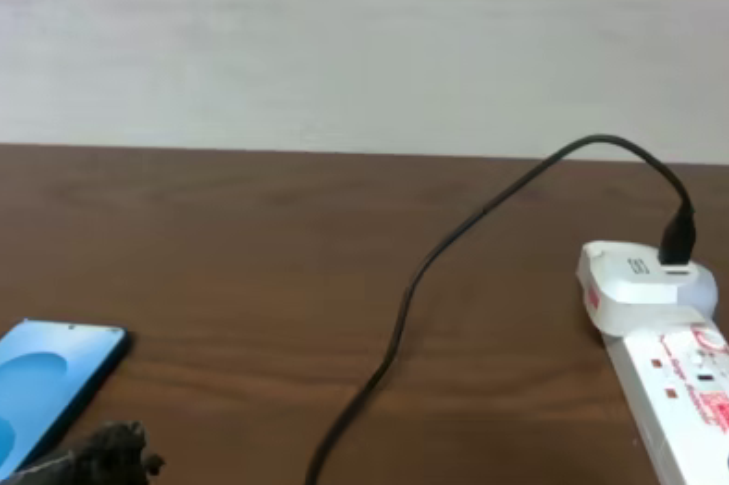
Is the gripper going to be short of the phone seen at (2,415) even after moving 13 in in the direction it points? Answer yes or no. No
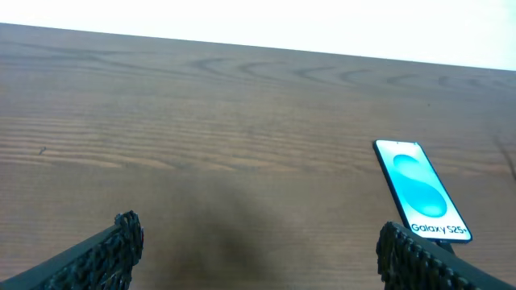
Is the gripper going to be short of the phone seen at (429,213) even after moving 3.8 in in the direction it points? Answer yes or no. Yes
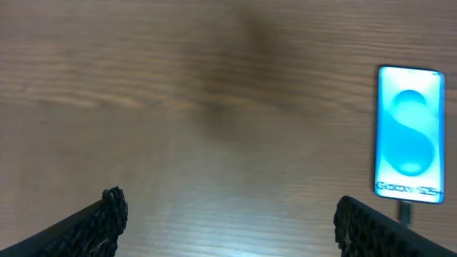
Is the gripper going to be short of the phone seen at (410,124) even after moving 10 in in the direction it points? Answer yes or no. No
